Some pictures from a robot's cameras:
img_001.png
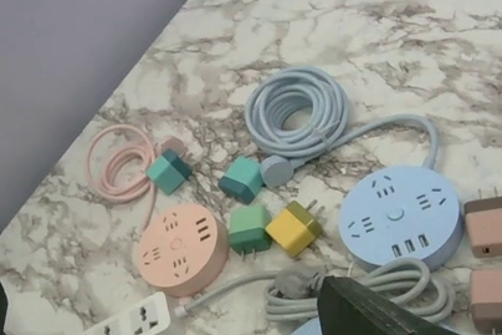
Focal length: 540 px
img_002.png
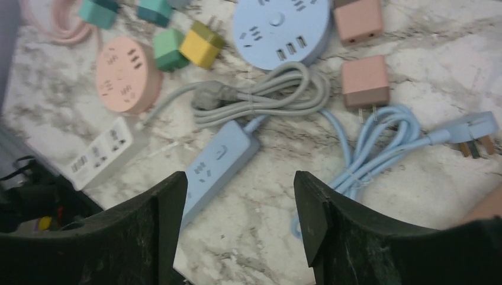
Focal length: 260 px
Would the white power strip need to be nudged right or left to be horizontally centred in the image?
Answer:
right
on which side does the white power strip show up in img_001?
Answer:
left
